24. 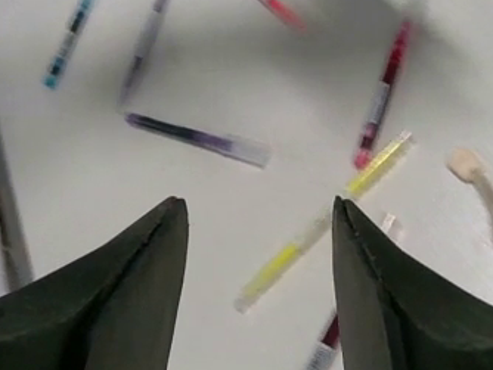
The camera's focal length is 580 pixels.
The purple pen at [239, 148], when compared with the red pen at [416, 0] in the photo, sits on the left.
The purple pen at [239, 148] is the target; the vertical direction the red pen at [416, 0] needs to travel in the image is down.
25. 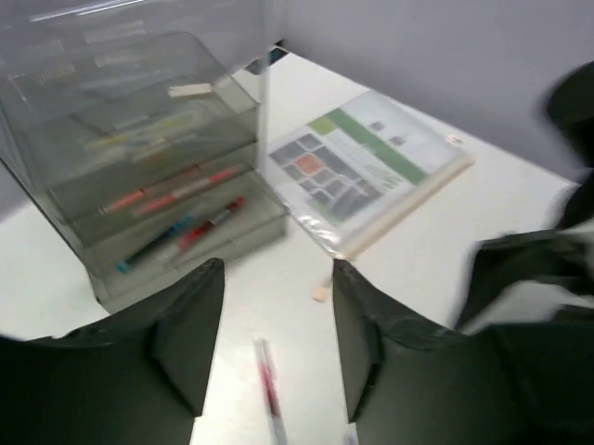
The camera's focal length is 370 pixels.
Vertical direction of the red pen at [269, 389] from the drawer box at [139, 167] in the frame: down
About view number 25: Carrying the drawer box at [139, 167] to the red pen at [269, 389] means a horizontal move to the right in the frame.
